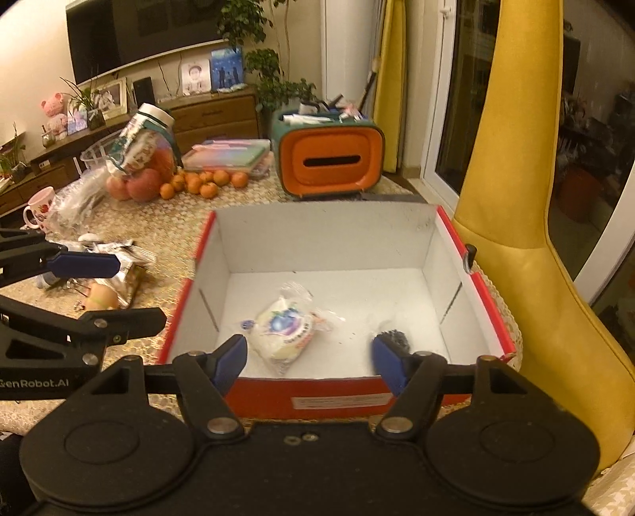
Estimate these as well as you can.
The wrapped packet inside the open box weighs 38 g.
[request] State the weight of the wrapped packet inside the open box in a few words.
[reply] 38 g
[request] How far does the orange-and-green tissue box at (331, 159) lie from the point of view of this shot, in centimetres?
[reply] 48.4 centimetres.
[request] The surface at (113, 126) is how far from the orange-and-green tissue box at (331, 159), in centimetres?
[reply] 165.0 centimetres.
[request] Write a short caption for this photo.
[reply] A robot gripper at an open box on a cluttered living-room table.
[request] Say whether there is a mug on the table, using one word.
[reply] Yes
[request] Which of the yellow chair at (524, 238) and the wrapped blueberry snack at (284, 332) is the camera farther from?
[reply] The yellow chair.
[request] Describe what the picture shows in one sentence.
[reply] A black robot gripper reaches toward an open white box with red edges holding a small wrapped packet, on a table with fruit, a mug and an orange-and-green tissue box, beside a yellow chair.
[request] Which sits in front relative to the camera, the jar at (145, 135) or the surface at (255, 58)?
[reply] The jar at (145, 135).
